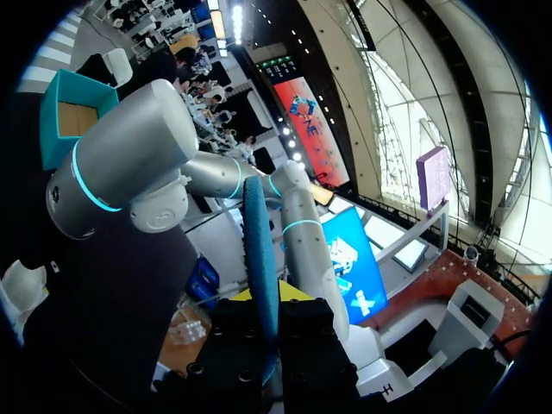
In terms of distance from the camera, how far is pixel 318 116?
5.90 metres

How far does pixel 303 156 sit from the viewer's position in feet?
21.68

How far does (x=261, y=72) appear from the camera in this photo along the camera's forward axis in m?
5.42

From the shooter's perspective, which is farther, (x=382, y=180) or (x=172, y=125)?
(x=382, y=180)

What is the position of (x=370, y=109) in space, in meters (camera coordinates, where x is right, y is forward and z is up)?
(3.304, 4.917, 3.518)

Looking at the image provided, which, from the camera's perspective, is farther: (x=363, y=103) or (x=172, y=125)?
(x=363, y=103)

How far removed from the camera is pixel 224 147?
3154mm

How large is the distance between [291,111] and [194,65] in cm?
414.2

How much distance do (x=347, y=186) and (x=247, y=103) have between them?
489.7 centimetres

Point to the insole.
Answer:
(260,250)

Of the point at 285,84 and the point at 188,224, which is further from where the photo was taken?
the point at 285,84

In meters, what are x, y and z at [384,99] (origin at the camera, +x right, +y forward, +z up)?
(3.614, 4.353, 3.678)

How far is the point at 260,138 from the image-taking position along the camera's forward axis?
643.4 centimetres

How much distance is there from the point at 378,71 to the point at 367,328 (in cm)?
674.2

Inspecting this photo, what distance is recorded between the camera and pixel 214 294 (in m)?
1.95

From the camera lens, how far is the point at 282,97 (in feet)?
18.71

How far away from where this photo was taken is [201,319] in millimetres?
1648

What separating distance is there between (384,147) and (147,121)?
6.41 m
